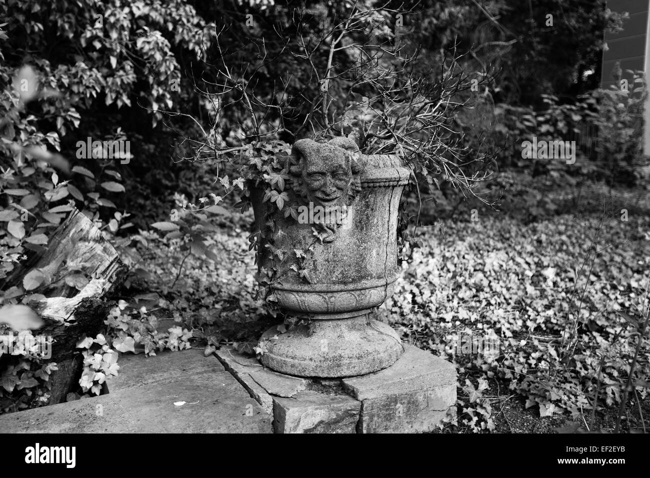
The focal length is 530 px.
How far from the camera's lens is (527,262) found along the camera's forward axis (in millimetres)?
5250

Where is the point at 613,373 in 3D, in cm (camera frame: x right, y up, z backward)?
(174, -81, -318)

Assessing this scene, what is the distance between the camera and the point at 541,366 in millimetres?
3162

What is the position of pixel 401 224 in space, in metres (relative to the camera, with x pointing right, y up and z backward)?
(0.46, 0.09, -3.18)

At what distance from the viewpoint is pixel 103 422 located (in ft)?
7.54

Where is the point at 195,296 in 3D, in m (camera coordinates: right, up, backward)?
(-1.01, -0.45, -4.12)

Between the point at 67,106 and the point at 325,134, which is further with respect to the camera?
the point at 67,106

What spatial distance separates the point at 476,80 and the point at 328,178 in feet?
4.06

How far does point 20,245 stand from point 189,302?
1.22 meters

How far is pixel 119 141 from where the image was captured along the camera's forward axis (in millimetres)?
4961

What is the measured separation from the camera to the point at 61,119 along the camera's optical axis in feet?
15.9

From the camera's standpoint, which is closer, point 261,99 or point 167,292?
point 167,292

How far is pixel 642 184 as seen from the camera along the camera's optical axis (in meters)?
8.91

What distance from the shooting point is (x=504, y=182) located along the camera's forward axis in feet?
23.5

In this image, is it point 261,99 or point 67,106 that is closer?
point 67,106

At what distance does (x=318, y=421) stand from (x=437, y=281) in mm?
2396

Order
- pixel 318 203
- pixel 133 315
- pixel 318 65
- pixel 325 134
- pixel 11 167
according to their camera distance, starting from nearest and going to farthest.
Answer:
pixel 318 203 < pixel 325 134 < pixel 133 315 < pixel 11 167 < pixel 318 65

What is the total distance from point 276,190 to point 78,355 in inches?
56.3

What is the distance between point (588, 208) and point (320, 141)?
715cm

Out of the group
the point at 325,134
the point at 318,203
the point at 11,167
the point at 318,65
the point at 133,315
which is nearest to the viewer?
the point at 318,203

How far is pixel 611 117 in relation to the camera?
783cm

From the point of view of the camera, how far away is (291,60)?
264 inches

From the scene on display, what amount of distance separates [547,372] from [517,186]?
516 cm
